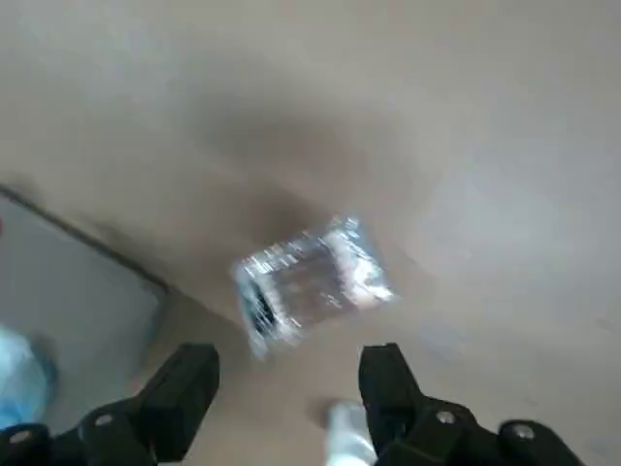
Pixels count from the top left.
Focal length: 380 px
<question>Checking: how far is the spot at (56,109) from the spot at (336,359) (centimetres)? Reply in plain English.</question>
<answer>It comes to 29.1 cm.</answer>
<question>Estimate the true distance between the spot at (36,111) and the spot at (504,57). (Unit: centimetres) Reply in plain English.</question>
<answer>It comes to 34.1 cm.</answer>
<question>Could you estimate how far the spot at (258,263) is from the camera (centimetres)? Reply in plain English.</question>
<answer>It's roughly 29.1 cm from the lens.</answer>
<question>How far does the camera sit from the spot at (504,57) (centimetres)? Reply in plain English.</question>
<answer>Roughly 24.2 cm.</answer>
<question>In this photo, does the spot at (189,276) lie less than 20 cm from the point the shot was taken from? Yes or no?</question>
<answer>No</answer>
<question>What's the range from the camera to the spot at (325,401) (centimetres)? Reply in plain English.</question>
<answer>Close to 30.9 cm.</answer>
